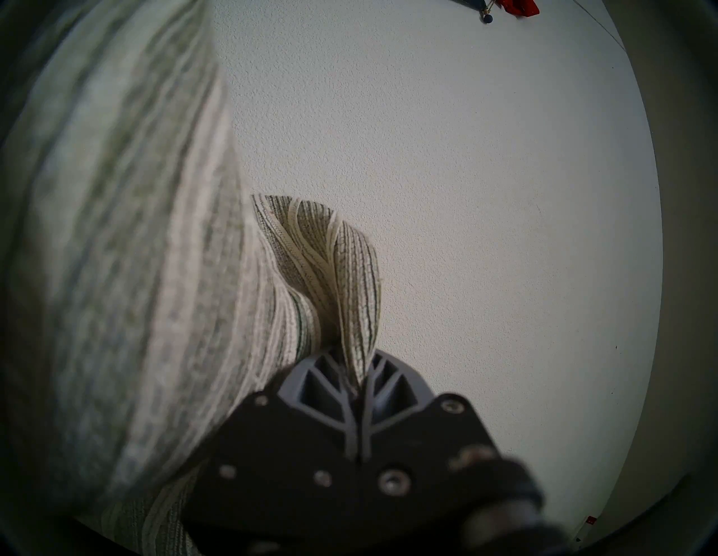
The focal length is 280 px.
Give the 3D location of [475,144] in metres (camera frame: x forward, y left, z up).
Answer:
(0.475, -0.221, 0.236)

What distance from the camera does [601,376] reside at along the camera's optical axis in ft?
2.511

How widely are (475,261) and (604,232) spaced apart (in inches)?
22.45

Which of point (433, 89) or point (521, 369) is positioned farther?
point (521, 369)

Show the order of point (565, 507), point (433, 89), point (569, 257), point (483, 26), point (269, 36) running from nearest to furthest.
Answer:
1. point (269, 36)
2. point (433, 89)
3. point (483, 26)
4. point (569, 257)
5. point (565, 507)

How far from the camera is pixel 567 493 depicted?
79.8 centimetres

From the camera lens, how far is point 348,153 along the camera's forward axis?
0.381 meters

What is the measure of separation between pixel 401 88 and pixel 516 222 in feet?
1.118

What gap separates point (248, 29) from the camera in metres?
0.311

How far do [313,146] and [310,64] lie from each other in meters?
0.121

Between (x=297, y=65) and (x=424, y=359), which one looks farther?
(x=424, y=359)

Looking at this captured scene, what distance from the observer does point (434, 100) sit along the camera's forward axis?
0.435 meters

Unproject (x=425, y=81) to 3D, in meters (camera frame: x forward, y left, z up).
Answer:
(0.425, -0.119, 0.321)

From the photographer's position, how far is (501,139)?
502 millimetres

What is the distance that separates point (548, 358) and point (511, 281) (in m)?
0.257

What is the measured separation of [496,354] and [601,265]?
508 millimetres

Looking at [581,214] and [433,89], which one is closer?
[433,89]

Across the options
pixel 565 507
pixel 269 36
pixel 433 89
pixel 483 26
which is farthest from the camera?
pixel 565 507

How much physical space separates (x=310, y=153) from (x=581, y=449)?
1244mm

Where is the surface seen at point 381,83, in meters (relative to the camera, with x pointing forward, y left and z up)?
(0.394, -0.040, 0.292)

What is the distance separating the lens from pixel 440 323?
18.32 inches

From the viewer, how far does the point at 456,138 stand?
1.498 ft

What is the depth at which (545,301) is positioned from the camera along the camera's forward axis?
587mm
